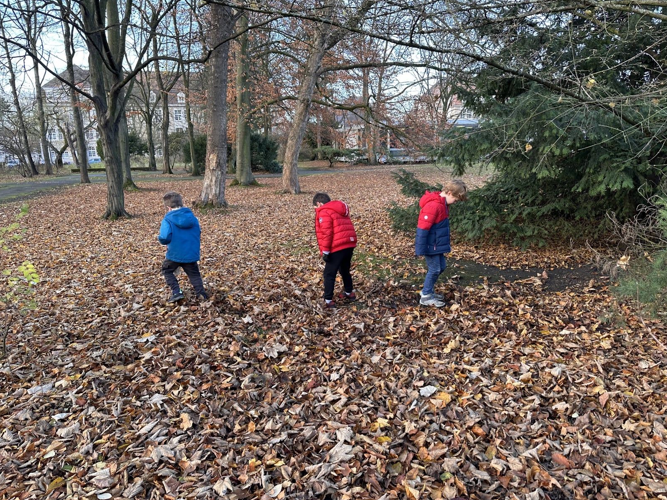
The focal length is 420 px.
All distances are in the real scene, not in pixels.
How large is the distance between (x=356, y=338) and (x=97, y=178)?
24.4 m

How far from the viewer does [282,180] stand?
15167mm

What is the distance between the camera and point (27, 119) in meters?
32.4

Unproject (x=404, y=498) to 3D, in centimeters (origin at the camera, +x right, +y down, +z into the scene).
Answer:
(43, 149, 252)

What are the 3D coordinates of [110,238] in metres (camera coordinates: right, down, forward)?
(-4.84, -0.25, 9.11)

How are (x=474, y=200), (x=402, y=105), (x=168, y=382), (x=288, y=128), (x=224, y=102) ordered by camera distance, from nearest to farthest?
(x=168, y=382) → (x=474, y=200) → (x=224, y=102) → (x=402, y=105) → (x=288, y=128)

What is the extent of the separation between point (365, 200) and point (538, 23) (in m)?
8.24

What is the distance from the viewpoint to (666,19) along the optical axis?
13.1ft

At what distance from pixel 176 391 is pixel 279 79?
17319 millimetres

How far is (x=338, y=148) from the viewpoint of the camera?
2988 centimetres

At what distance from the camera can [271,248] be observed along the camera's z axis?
7.90 m

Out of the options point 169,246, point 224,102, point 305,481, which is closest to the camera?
point 305,481

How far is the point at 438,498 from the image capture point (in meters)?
2.49

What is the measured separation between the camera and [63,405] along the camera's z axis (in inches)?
135

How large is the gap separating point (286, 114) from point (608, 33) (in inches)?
826

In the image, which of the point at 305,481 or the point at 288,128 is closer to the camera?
the point at 305,481

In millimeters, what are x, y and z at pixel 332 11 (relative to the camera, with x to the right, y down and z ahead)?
(-13, -2599, 4578)

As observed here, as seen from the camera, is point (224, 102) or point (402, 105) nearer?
point (224, 102)

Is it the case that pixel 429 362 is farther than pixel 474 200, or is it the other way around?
pixel 474 200

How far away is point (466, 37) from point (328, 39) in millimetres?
4302

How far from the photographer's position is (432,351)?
4.07 m

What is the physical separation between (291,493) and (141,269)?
17.1 ft

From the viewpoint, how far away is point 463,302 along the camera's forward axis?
504 centimetres
